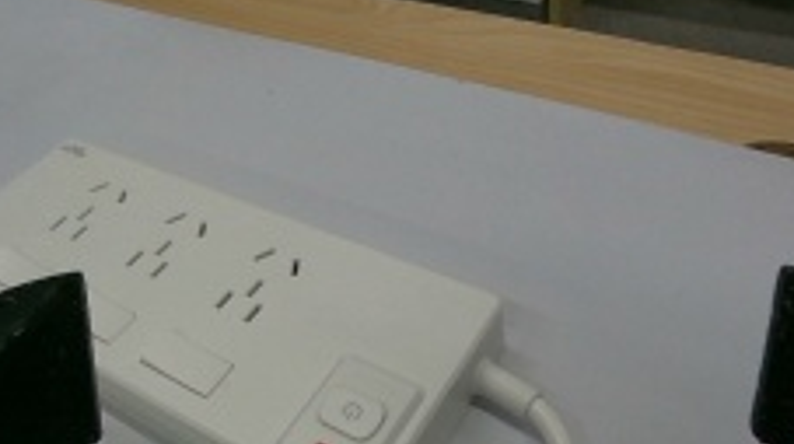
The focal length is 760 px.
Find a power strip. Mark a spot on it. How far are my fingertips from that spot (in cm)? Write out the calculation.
Where the fingertips would meet: pixel (419, 295), depth ≈ 11.2 cm
Power strip: pixel (292, 347), depth ≈ 23.9 cm
Ahead = object depth - fingertip depth = 23.9 - 11.2 = 12.7 cm
Right of the fingertips ≈ -3.0 cm
Down from the fingertips ≈ 2.4 cm
Straight-line distance = √(ahead² + right² + down²) = √(12.7² + (-3.0)² + 2.4²) = 13.3 cm
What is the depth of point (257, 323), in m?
0.25
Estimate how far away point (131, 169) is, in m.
0.32
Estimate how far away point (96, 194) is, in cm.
30.8
